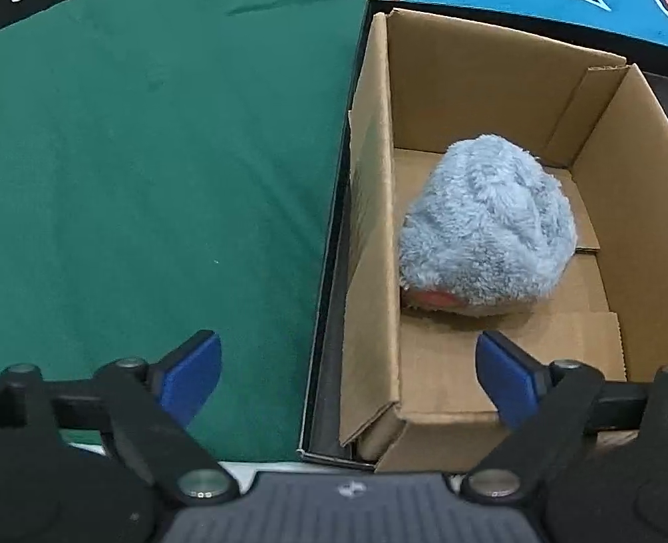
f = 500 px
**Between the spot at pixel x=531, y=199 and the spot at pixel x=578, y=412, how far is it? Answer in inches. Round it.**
6

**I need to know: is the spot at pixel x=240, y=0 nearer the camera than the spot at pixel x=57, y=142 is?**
Nope

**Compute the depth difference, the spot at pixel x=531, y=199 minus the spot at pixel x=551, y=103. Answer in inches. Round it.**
-2

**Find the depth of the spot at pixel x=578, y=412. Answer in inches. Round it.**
3

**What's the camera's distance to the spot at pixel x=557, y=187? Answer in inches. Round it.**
9

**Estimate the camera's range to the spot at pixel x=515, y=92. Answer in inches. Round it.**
10

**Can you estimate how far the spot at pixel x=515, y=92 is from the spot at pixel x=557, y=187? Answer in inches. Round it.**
3

